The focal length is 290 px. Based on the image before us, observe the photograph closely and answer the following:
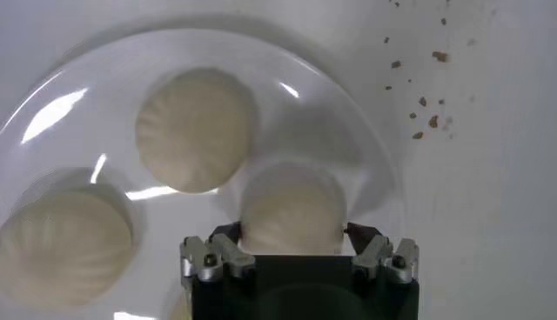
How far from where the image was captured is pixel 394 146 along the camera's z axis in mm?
255

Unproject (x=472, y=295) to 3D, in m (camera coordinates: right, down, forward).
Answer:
(0.182, 0.126, 0.273)

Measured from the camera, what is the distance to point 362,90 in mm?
248

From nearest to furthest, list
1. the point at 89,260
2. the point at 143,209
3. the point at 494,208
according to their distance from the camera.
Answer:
1. the point at 89,260
2. the point at 143,209
3. the point at 494,208

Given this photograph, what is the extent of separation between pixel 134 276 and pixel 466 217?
0.297m

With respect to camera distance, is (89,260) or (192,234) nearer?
(89,260)

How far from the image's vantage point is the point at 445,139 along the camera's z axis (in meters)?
0.258

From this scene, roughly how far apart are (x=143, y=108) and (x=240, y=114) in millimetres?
71

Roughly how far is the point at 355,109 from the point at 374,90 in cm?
4.2

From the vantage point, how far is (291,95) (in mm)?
225

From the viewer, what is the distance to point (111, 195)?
0.741 feet

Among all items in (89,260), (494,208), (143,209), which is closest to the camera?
(89,260)

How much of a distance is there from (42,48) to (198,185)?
0.528 feet

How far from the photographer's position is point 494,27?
0.253 metres

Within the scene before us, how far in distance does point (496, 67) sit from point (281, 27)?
7.71 inches

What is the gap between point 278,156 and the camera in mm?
237

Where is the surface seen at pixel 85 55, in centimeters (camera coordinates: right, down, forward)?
(-13.5, -7.4, 19.7)

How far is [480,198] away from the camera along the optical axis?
26.6cm

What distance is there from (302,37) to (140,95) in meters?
0.136

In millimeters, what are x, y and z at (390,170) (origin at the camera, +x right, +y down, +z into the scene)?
(88, 5, 233)

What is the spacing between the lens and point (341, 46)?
9.55 inches

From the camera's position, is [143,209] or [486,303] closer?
[143,209]

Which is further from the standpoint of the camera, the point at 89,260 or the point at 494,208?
the point at 494,208
